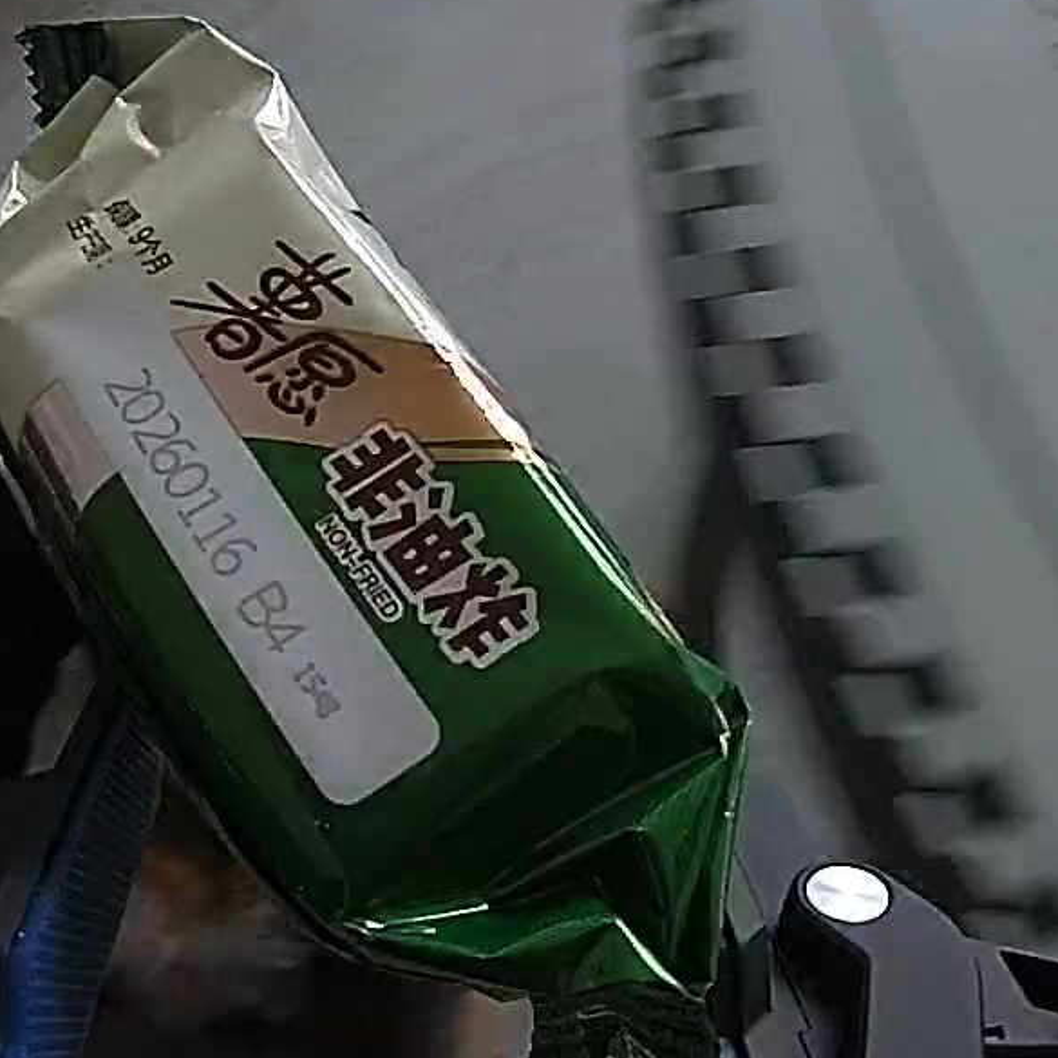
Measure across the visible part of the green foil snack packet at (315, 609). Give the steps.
Physical span: about 3.8 cm
Edges: (161, 725), (534, 447)
Span in the image = sqrt((534 - 161)^2 + (725 - 447)^2) = 465 px
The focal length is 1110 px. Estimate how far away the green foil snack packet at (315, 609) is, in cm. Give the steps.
Depth = focal length * physical span / span in the image = 1110 * 3.8 / 465 = 9.1 cm
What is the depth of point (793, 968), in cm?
7.3
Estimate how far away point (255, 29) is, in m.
1.001
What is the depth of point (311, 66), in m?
0.953
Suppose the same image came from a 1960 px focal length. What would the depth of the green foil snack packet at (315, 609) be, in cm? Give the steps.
Depth = focal length * physical span / span in the image = 1960 * 3.8 / 465 = 16.0 cm
